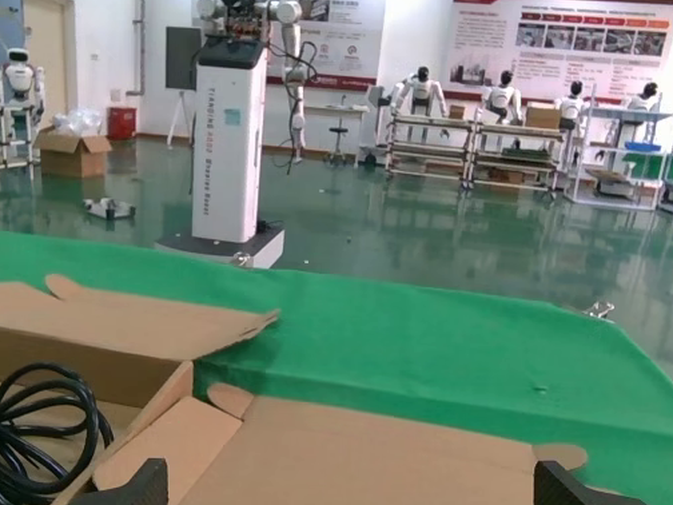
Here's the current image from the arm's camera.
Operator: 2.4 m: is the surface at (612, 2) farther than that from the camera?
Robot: Yep
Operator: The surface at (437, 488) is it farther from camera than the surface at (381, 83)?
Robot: Nope
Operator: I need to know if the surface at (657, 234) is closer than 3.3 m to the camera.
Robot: Nope
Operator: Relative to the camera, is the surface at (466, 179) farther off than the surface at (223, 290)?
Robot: Yep
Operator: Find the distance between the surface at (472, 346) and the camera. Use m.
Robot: 0.63
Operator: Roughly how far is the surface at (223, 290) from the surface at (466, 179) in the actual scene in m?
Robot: 5.63
